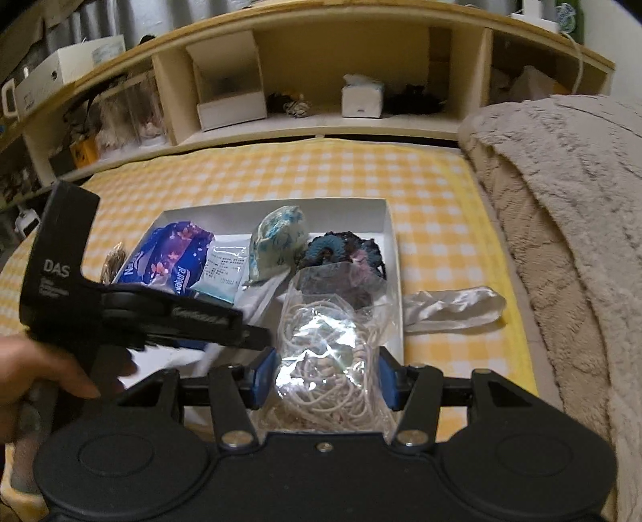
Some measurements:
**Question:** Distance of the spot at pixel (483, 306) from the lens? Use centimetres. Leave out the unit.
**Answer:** 27.1

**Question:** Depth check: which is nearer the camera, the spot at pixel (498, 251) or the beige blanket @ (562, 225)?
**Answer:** beige blanket @ (562, 225)

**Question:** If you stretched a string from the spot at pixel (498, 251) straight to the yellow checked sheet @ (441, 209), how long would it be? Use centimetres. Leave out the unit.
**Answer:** 10.4

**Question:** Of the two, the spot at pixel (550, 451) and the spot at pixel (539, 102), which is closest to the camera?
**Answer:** spot at pixel (550, 451)

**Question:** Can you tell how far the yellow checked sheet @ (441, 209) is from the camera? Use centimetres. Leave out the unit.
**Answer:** 40.0

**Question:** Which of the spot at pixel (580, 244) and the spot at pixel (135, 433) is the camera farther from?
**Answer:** spot at pixel (580, 244)

